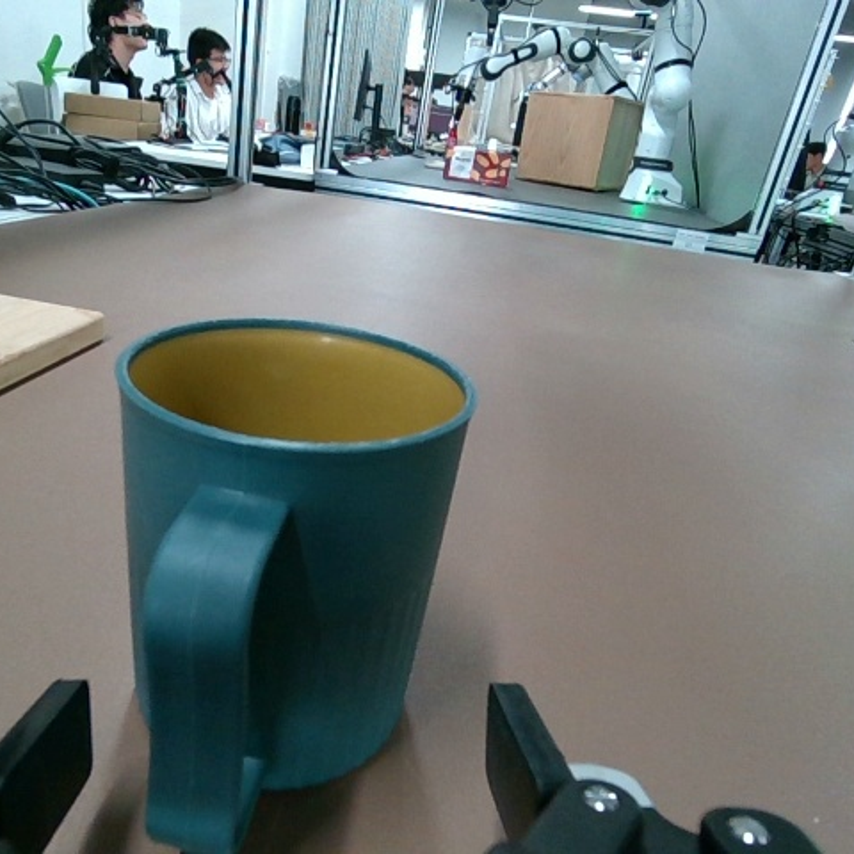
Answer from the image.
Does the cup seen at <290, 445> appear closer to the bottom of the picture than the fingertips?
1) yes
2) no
2
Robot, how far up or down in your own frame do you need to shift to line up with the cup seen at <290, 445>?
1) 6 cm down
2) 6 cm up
2
